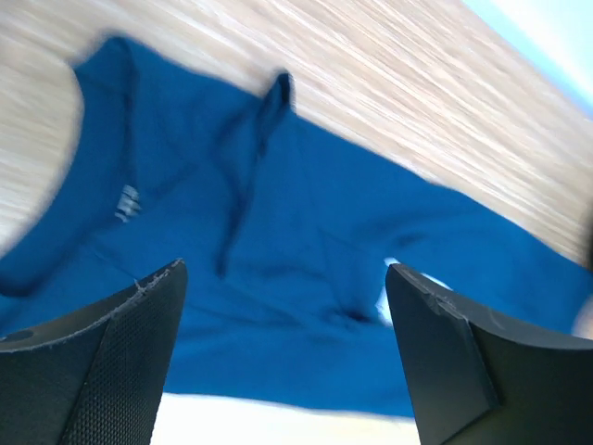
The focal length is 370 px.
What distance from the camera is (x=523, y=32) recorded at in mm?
388

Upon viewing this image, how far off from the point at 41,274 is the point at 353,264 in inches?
8.73

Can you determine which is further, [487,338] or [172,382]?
[172,382]

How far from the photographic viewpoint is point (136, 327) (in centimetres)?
10.0

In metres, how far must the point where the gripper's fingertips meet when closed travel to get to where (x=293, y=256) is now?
0.134

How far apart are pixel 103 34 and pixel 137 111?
0.054 meters

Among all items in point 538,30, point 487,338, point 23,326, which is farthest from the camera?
point 538,30

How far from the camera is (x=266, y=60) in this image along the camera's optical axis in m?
0.268

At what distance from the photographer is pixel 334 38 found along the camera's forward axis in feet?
0.957

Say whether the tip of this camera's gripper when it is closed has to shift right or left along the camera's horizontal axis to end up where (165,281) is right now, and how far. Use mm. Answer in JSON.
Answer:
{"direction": "left", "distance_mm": 42}

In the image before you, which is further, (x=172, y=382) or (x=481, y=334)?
(x=172, y=382)

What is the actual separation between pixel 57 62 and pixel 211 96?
0.090 m

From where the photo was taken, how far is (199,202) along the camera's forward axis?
247mm

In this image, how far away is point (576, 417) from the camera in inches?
2.22

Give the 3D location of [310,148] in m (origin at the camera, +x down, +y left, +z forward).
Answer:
(-0.060, -0.011, 0.287)

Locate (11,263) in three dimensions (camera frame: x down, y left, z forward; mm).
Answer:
(23, 166, 209)

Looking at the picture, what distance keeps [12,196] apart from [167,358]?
161 millimetres

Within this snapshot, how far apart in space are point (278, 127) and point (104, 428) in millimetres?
223

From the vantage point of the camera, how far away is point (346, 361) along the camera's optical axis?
317mm

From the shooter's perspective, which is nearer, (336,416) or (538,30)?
(336,416)

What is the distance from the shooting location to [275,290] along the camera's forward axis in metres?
0.279

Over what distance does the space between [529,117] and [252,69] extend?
327mm

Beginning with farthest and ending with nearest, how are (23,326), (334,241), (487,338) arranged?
(334,241) → (23,326) → (487,338)

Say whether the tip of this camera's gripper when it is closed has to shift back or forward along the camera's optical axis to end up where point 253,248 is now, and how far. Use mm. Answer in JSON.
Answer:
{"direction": "forward", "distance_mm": 118}

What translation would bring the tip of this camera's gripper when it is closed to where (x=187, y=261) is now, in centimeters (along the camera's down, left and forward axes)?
(0.7, 7.2, 9.9)

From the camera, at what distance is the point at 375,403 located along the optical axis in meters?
0.338

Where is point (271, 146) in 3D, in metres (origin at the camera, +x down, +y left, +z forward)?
(-0.057, 0.019, 0.269)
